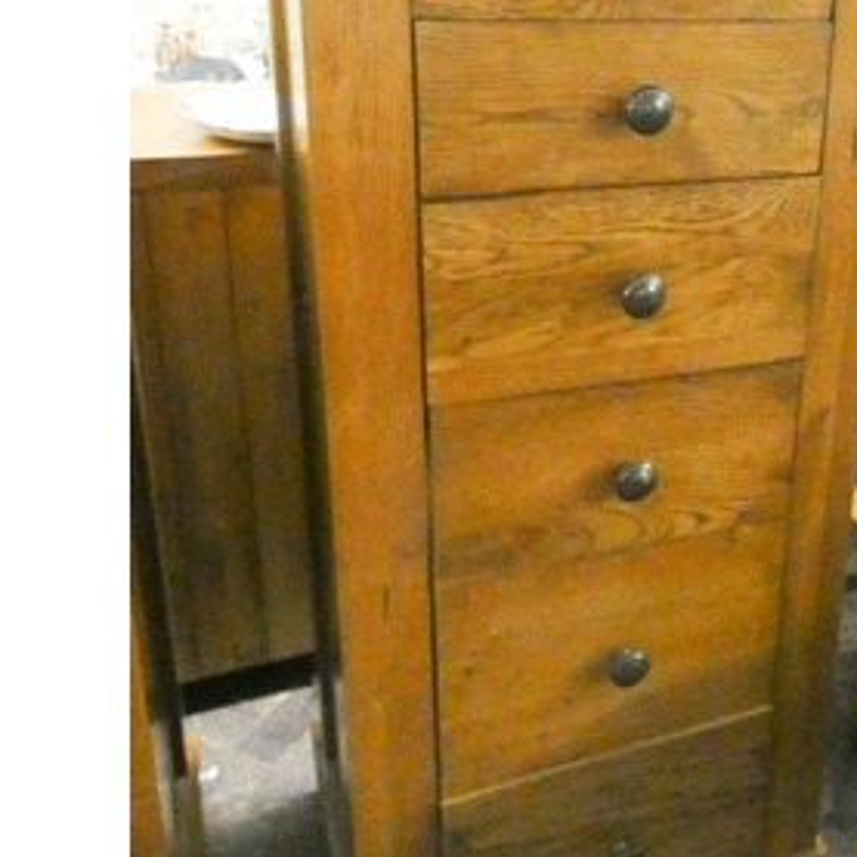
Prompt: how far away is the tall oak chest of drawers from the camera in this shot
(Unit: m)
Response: 1.23 metres

